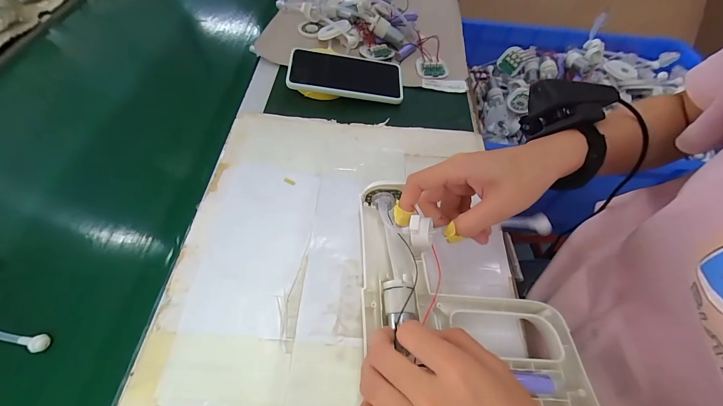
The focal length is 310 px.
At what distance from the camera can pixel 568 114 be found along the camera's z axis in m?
0.261

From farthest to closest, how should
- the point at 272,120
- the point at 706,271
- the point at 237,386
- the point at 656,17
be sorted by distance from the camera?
the point at 656,17 > the point at 272,120 > the point at 237,386 > the point at 706,271

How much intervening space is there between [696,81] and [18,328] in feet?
2.163

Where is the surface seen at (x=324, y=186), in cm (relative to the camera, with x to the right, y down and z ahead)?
(-4.4, -2.0, 36.8)

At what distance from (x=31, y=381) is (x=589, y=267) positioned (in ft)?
1.728

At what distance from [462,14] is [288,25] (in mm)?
493

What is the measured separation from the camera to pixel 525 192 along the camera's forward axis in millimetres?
246

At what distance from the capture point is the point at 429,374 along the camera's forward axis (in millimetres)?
182

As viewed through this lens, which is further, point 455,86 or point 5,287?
point 455,86

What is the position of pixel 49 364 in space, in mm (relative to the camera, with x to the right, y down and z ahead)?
(-278, 144, 273)

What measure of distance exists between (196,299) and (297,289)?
3.65 inches

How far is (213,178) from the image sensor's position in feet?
1.211

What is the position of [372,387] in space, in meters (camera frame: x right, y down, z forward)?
(0.007, 0.116, 0.191)

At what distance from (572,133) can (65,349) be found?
49.4cm

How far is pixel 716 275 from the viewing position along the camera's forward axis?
18.4 cm

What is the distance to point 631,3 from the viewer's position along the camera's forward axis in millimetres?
788

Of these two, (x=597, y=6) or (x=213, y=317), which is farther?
(x=597, y=6)

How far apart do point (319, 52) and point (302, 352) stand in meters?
0.410

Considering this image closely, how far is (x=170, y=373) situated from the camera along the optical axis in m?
0.252

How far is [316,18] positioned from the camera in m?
0.545

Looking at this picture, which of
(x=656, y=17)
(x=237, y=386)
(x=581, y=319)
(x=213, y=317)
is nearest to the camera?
(x=237, y=386)

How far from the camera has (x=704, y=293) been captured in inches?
7.53

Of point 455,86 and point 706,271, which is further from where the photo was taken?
point 455,86
